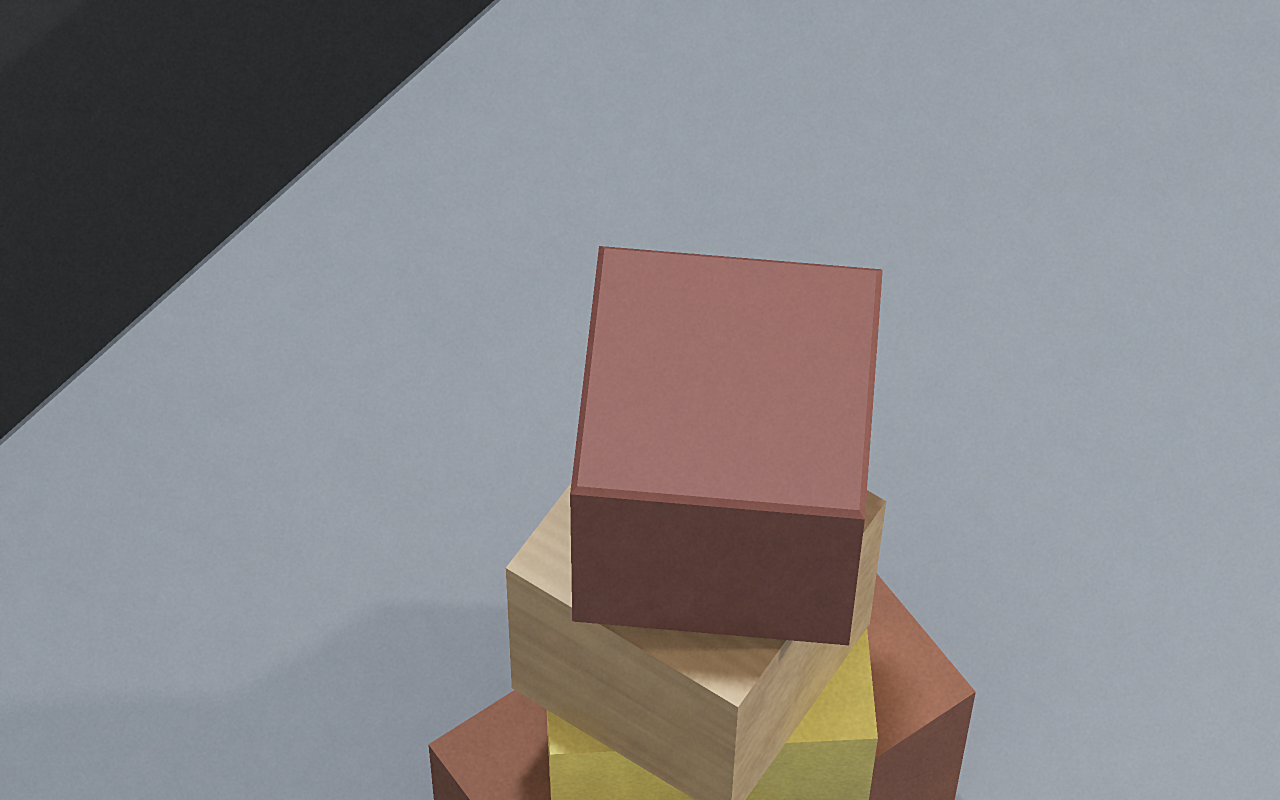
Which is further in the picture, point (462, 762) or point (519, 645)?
point (462, 762)

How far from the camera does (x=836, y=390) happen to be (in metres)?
0.538

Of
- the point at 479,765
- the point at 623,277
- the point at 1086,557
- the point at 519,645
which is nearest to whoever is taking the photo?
the point at 623,277

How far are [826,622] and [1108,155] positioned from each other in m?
0.216

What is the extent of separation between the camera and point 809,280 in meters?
0.547

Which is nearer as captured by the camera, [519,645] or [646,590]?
[646,590]

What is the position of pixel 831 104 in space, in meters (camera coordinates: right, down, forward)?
(0.038, -0.059, 0.752)

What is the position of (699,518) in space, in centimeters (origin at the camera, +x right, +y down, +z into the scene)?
(0.8, 1.7, 53.3)

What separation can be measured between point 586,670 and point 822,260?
172 millimetres

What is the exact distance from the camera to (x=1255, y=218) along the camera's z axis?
739mm

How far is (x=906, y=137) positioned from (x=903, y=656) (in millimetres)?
145

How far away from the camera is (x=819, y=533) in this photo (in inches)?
21.01

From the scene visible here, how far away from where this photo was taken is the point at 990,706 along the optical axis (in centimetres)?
68.6

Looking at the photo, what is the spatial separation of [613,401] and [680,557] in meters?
0.025

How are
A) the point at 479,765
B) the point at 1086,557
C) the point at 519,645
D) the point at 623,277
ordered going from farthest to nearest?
1. the point at 1086,557
2. the point at 479,765
3. the point at 519,645
4. the point at 623,277

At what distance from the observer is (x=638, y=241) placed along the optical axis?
735mm

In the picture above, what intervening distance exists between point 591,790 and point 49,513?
0.143 metres

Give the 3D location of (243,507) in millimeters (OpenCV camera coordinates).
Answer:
(-74, 20, 705)

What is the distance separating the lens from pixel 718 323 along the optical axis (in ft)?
1.783

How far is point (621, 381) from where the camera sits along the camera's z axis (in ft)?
1.767

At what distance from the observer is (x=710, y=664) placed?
0.562 m

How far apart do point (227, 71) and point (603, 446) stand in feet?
1.375

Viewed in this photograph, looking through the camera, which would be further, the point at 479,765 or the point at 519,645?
the point at 479,765
